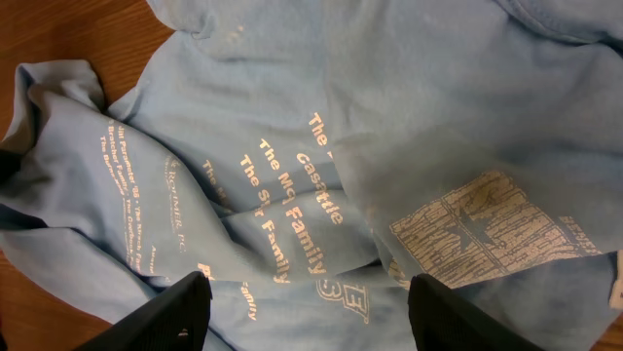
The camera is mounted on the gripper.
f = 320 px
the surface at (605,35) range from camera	12.7 centimetres
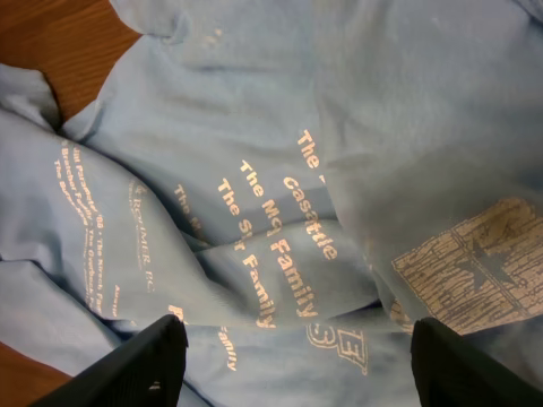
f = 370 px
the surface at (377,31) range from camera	16.7 centimetres
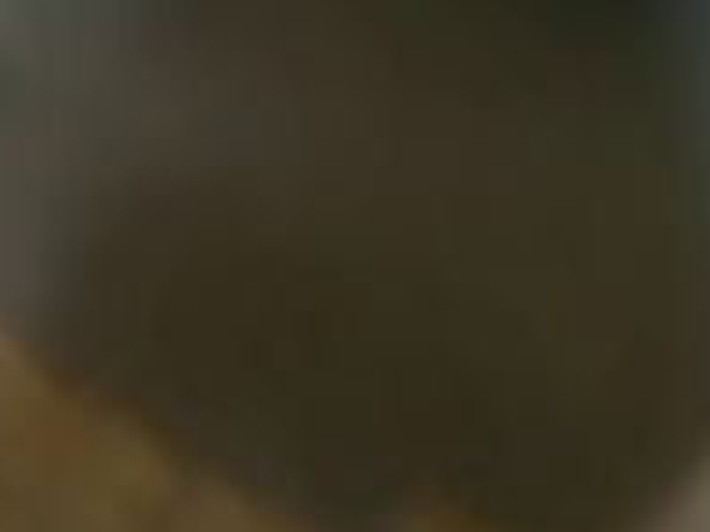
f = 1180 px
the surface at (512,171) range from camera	9.8 centimetres
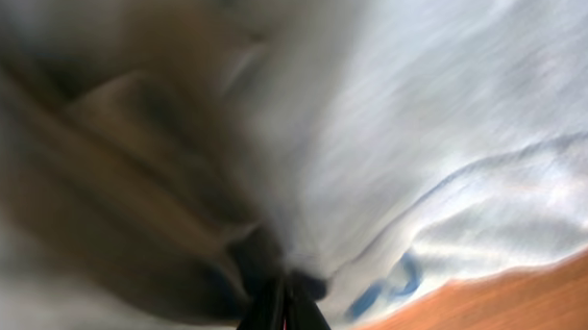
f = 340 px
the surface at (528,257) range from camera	13.3 centimetres
